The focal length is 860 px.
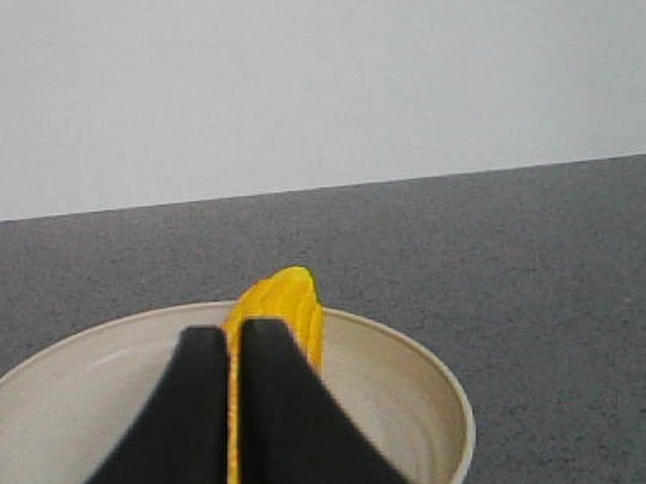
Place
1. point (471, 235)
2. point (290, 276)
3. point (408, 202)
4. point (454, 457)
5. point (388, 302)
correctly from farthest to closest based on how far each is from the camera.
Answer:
point (408, 202)
point (471, 235)
point (388, 302)
point (290, 276)
point (454, 457)

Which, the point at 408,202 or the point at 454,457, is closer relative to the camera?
the point at 454,457

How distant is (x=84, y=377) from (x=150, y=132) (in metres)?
0.307

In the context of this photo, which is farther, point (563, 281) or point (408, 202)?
point (408, 202)

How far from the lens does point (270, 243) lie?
573mm

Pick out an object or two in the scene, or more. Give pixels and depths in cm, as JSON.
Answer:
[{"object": "beige plate", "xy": [39, 408], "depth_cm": 37.0}, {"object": "corn", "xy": [285, 302], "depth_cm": 37.8}]

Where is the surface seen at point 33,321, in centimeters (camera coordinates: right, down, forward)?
(-16.5, 4.6, 48.2)

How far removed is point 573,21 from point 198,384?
660mm

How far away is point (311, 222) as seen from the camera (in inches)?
23.85

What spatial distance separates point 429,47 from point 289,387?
61.2 cm

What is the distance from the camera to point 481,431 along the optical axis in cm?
37.3

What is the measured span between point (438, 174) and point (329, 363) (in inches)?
13.50

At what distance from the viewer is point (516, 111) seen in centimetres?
71.0

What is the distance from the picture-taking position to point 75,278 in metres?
0.536

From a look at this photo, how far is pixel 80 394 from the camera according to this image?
1.260ft

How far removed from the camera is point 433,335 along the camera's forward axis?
0.450m

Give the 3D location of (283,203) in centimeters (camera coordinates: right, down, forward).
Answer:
(-2.9, -2.8, 64.3)

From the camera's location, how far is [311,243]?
0.571 m
